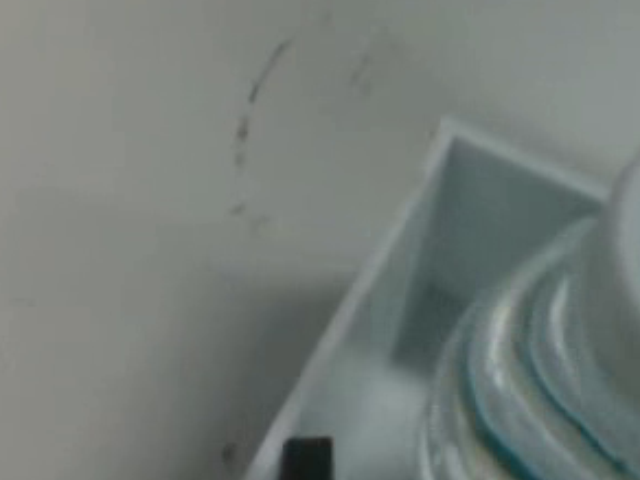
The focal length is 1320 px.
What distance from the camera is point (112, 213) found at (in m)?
0.33

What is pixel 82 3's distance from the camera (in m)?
0.35

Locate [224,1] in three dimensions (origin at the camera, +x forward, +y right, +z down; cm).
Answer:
(35.0, -2.5, -6.3)

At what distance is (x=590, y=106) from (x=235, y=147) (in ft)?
0.30

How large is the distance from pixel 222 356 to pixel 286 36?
0.09 meters

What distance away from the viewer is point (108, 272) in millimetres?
319

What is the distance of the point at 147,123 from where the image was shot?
1.099 feet

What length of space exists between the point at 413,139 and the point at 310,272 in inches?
1.76

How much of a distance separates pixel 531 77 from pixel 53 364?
0.454 ft

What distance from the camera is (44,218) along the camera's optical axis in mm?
325

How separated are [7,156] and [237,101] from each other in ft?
0.19

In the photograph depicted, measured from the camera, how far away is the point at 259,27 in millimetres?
346

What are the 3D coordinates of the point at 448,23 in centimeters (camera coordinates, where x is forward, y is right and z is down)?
(34.6, 3.4, -5.7)

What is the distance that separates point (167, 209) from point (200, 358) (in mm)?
40

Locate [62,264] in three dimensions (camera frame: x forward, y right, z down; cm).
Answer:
(32.0, -6.1, 0.6)

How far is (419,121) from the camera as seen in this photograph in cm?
33.4

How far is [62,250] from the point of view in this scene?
321mm

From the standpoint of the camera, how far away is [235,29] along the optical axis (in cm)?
34.7
